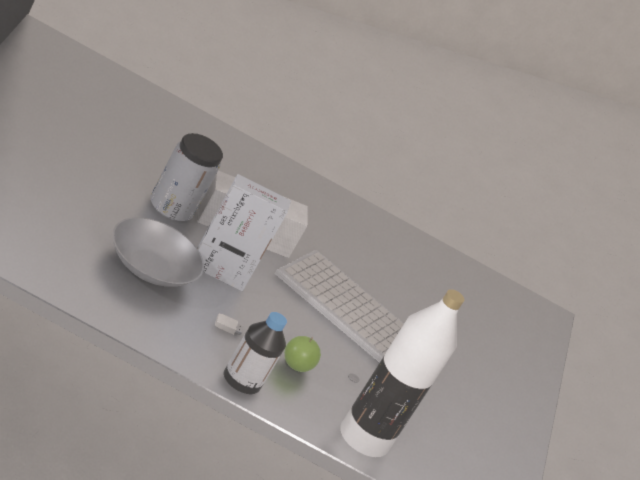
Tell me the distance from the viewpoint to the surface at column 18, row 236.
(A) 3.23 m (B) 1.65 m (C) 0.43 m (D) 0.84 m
(A)
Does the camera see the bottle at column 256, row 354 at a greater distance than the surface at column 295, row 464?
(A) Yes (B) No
(B)
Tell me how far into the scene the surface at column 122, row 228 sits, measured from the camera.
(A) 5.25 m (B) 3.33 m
(B)
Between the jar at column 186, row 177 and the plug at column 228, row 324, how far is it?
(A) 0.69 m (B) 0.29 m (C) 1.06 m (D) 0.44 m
(B)
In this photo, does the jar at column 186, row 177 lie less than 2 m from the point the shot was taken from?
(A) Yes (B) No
(B)
